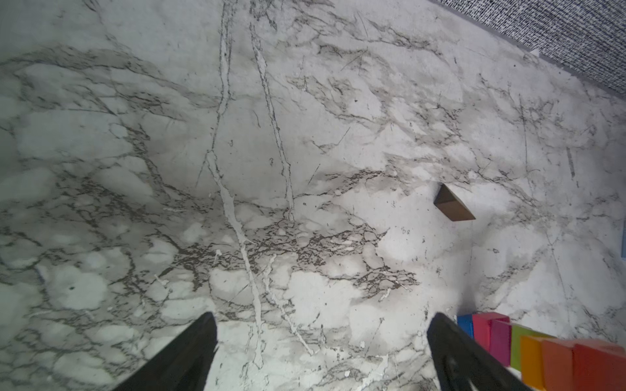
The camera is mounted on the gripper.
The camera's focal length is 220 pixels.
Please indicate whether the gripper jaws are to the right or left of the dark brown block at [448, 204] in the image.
left
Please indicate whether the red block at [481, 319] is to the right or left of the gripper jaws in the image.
right
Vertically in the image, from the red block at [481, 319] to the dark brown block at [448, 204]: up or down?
up
